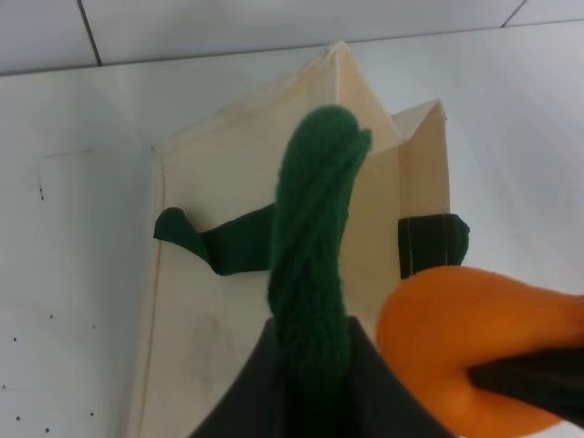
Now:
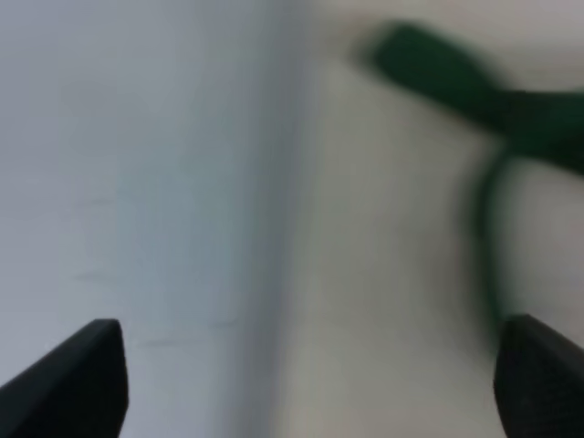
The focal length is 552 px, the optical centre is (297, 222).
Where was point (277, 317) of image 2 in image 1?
[128, 414]
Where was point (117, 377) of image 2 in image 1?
on the gripper
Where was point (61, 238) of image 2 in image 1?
out of view
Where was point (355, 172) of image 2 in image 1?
[178, 319]
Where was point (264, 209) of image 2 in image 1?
[121, 344]
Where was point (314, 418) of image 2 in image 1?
out of view
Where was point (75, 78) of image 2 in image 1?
[2, 265]
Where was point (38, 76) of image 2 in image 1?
out of view
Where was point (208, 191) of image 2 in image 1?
[85, 334]
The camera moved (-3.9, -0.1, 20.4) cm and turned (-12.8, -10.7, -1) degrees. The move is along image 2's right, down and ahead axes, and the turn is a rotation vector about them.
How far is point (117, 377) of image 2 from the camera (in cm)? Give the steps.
In image 1: it moves with the camera, so can't triangulate
Depth by eye ~ 10.5 cm
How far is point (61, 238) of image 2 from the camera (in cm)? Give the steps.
In image 1: out of view, so can't triangulate
Depth by eye ~ 28.2 cm
